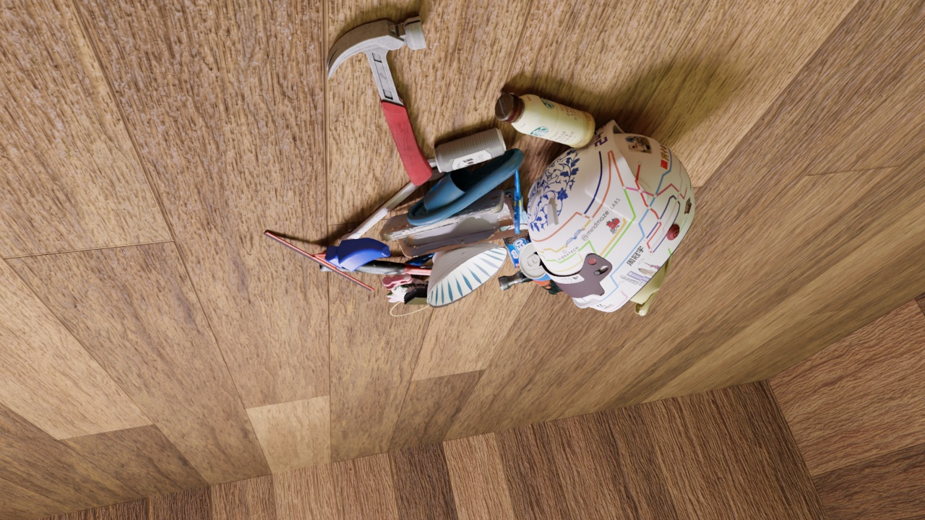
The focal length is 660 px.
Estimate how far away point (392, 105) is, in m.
0.893
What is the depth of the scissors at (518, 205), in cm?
110.8
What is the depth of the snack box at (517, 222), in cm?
127.0
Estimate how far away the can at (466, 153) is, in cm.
101.3
